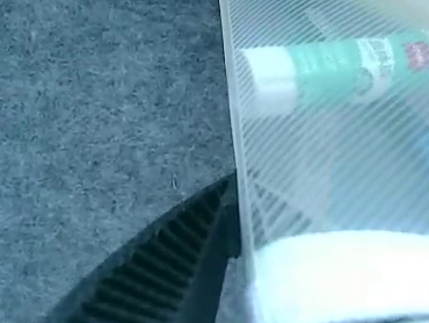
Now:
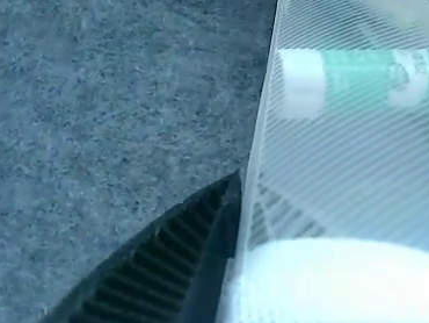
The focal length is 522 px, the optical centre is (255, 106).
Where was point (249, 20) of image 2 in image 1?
[195, 3]
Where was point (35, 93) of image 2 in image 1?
out of view
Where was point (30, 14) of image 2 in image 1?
out of view
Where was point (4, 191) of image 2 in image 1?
out of view
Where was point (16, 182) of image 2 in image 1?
out of view
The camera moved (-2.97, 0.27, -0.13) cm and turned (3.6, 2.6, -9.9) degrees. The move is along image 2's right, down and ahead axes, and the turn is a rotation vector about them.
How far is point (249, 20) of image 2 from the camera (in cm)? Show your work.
In image 1: (195, 3)
Lens distortion: small
Corrected for the turn = (195, 3) rotated by (-3.6, -2.6, 9.9) degrees = (188, 25)
Disparity in x = 188 - 249 = -61 px
Pixels from centre = 188 - 255 = -67 px
Depth = (focal length * move right - pixels from centre * move ahead) / disparity = (522 * (-2.97) - (-67) * (-0.13)) / (-61) = (-1550.34 - 8.71) / (-61) = -1559.05 / (-61) = 25.6 cm
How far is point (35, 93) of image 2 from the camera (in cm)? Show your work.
In image 1: out of view, so can't triangulate
Estimated depth: about 24.2 cm
